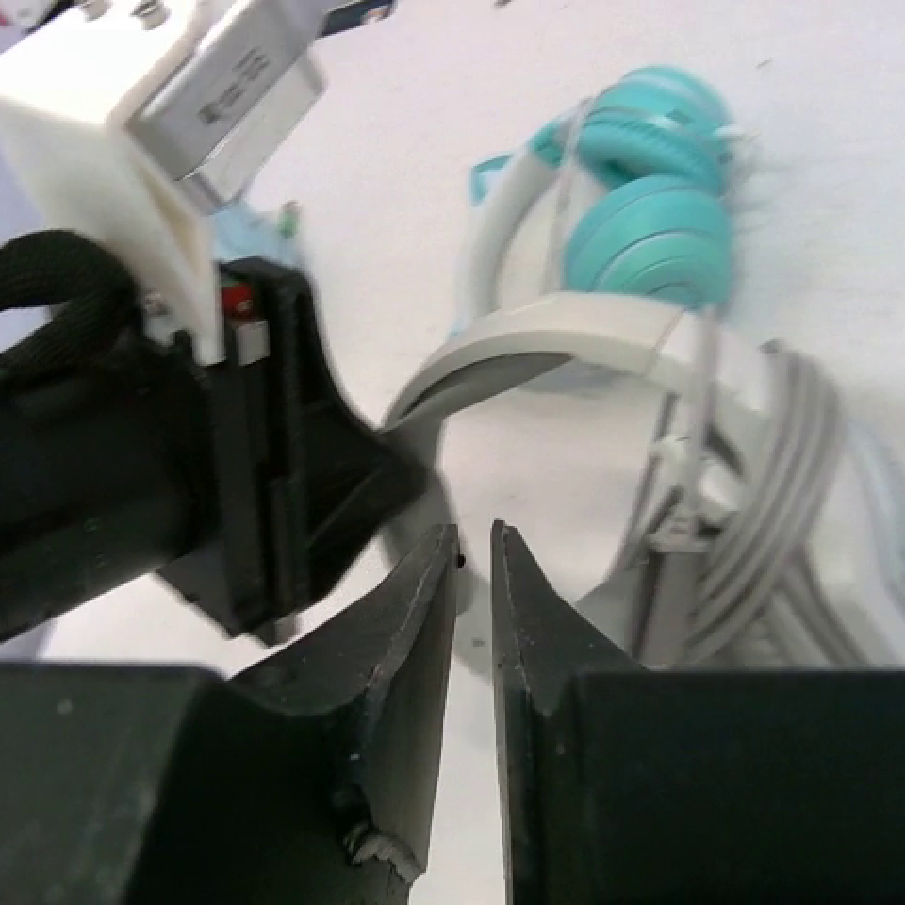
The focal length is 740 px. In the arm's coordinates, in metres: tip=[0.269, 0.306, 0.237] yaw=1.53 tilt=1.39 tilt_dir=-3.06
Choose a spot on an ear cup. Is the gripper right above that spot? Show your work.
Ear cup: pixel (657, 240)
Going straight down, the gripper lands at: (779, 693)
Error right in the image ≈ -0.002 m
Error up in the image ≈ 0.191 m
Image right, in the arm's axes = (cos(yaw), sin(yaw)) = (cos(1.53), sin(1.53)) = (0.041, 0.999)
Image up, in the arm's axes = (-sin(yaw), cos(yaw)) = (-0.999, 0.041)
Move = error right · image right + error up · image up = -0.002 · (0.041, 0.999) + 0.191 · (-0.999, 0.041) = (-0.191, 0.006) m
Goal = tip + move = (0.269, 0.306) + (-0.191, 0.006) = (0.078, 0.312) m
Distance to move = √((-0.191)² + 0.006²) = 0.191 m
Lined up (within 0.02 m)? 0.191 ≥ 0.02, so no
